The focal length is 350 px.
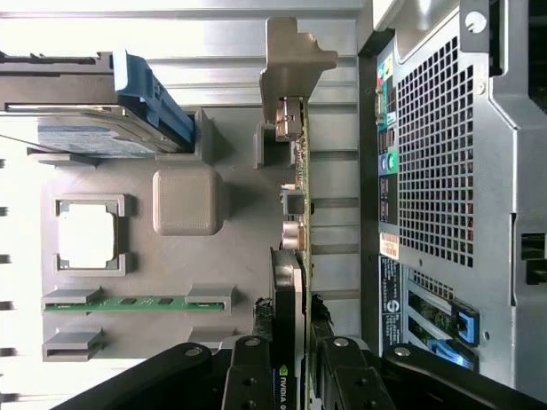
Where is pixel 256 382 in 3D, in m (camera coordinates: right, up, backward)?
(-0.004, -0.042, -0.083)

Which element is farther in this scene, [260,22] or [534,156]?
[260,22]

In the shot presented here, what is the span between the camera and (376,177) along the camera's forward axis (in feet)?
0.922

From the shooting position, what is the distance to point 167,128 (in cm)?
19.5

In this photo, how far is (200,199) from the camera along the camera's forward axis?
0.150 metres

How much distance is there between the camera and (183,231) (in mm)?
151

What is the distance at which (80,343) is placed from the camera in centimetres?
26.5

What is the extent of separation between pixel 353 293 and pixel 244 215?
0.377 ft

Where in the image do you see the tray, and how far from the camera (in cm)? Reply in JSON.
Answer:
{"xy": [248, 197], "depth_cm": 29.2}

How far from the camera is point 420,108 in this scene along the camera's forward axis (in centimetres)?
20.9

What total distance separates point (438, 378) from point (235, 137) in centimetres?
23.9

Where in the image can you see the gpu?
(298, 216)

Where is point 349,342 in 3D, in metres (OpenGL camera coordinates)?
(0.024, -0.043, -0.107)

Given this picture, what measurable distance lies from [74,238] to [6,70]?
0.162 m

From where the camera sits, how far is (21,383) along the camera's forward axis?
0.973ft

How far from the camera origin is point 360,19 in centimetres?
28.1

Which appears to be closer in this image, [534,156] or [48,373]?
[534,156]

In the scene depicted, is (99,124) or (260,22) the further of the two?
(260,22)

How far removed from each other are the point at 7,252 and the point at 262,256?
21.7 centimetres
